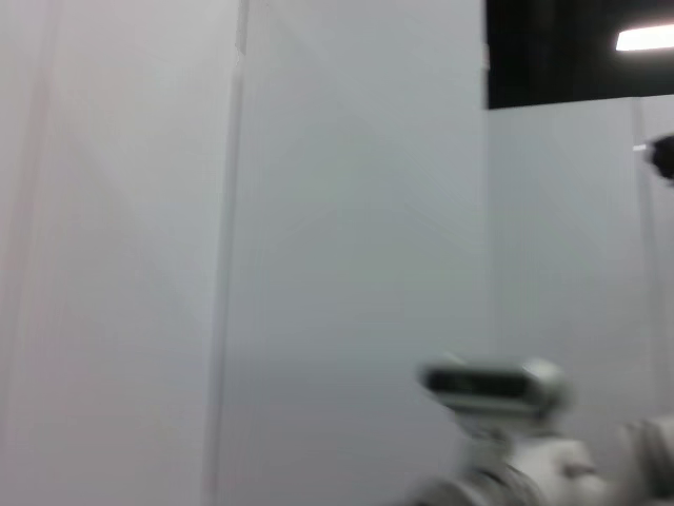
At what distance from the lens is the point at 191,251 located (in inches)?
36.27

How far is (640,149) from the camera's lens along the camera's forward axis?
127.2 cm

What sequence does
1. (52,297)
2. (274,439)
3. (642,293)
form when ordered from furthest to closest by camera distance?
(642,293), (274,439), (52,297)

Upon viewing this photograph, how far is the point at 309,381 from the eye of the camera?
933mm

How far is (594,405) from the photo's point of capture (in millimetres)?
1131

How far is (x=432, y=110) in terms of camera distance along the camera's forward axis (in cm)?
100.3

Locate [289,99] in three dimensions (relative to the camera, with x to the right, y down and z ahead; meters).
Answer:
(-0.066, -0.253, 1.039)

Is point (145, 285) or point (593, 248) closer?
point (145, 285)

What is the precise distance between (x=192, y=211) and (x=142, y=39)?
9.44 inches

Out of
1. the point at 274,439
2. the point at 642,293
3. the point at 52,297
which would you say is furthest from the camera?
the point at 642,293

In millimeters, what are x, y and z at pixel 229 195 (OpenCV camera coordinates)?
(-158, -95, 1006)

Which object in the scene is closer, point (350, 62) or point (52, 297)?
point (52, 297)

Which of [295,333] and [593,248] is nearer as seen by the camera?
[295,333]

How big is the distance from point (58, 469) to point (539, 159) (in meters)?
1.033

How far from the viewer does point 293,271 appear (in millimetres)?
975

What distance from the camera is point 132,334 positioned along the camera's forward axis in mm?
803

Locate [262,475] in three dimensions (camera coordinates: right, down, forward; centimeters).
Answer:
(-9.5, 31.0, 90.9)

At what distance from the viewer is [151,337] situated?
83.4 cm

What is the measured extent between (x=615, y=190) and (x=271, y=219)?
69.6 centimetres

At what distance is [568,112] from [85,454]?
1105 millimetres

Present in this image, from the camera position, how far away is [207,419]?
0.920 m

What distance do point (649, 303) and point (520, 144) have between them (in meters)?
0.395

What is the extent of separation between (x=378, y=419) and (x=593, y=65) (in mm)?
3091
